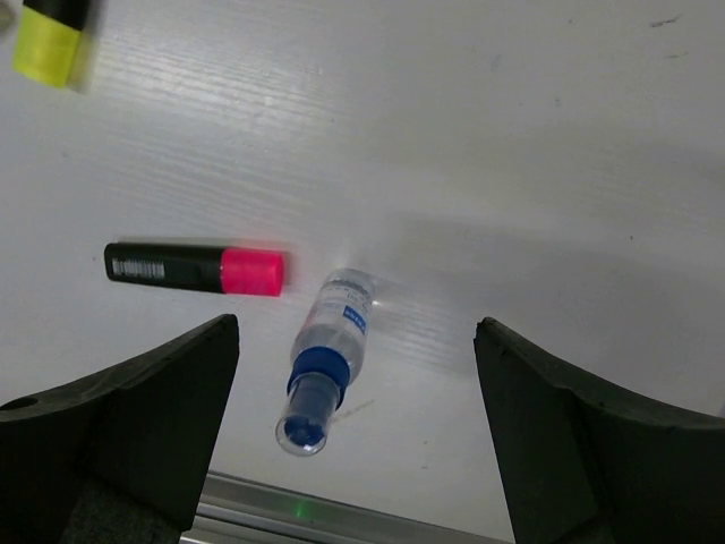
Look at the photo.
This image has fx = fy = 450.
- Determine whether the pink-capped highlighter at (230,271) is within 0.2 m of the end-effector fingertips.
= yep
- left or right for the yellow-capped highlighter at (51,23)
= left
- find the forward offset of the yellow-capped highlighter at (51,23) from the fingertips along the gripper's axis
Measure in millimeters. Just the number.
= 150
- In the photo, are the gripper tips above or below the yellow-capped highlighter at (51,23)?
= below
